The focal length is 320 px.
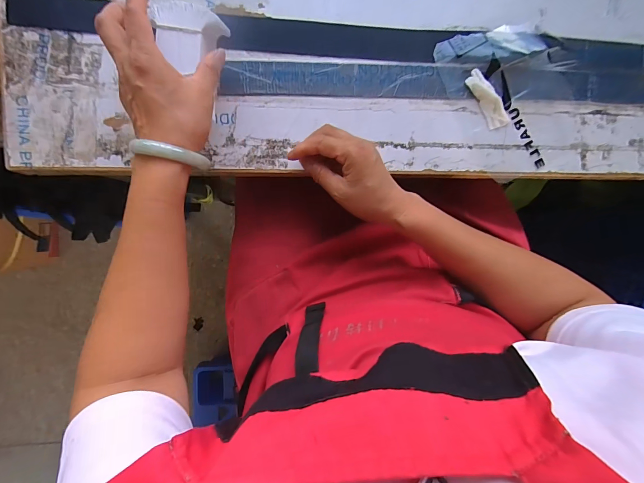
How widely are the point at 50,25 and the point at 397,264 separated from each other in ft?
1.609

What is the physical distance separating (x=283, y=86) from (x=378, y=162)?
0.152 metres

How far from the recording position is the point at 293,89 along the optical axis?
0.379m

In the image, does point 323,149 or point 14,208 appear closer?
point 323,149

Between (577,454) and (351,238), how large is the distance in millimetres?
309

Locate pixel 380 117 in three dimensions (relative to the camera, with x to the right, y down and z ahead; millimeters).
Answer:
(72, -153, 389)

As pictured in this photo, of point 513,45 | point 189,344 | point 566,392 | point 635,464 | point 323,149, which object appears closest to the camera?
point 635,464

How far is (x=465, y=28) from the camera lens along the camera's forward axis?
386 millimetres

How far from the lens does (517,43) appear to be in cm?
38.2

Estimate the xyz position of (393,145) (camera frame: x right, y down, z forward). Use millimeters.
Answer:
(89, -119, 392)

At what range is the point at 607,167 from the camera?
415 mm

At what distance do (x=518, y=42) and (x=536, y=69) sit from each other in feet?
0.132

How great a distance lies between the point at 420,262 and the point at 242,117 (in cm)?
29.9

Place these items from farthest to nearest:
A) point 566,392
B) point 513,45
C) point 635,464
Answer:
point 513,45 > point 566,392 > point 635,464

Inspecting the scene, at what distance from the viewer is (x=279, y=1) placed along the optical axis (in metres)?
0.371

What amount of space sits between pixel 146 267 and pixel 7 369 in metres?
1.331

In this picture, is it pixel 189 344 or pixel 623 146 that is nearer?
pixel 623 146

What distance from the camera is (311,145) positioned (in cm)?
33.6

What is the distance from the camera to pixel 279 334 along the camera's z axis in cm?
37.9

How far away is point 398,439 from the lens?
0.604 ft

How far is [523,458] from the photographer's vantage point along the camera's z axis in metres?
0.166

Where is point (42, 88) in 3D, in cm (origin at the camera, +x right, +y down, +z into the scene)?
(-31.7, -17.4, 36.0)

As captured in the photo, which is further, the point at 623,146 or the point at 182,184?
the point at 623,146
